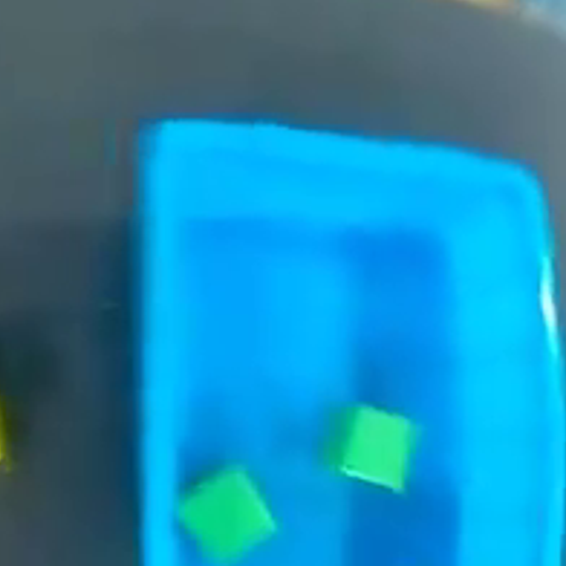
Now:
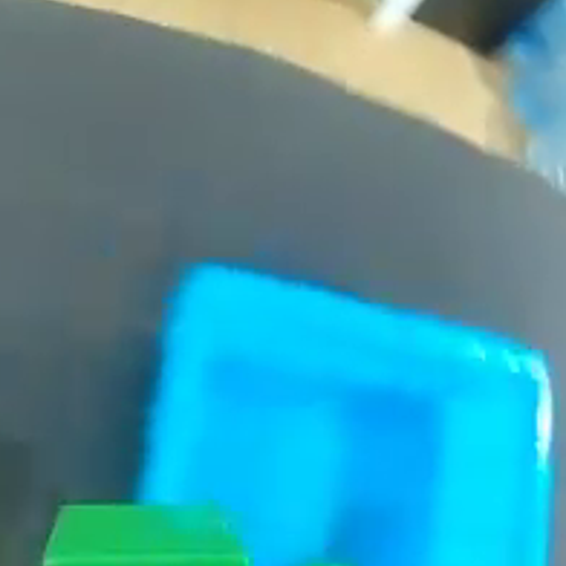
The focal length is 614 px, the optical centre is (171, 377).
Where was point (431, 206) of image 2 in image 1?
[403, 53]
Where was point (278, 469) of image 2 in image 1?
[288, 312]
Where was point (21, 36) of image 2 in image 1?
out of view
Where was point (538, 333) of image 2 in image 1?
[534, 157]
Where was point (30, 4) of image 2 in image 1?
out of view
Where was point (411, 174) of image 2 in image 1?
[377, 26]
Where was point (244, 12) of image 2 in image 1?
out of view
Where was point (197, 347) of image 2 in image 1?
[176, 193]
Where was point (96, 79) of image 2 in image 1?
out of view
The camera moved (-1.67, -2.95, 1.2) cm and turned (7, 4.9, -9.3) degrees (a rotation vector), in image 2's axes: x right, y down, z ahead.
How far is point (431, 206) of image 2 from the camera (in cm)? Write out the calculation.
In image 1: (403, 53)
Lens distortion: too large to triangulate
Depth by eye ≈ 32.3 cm
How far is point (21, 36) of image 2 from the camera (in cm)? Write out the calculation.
In image 1: out of view, so can't triangulate
Depth by eye ≈ 29.4 cm
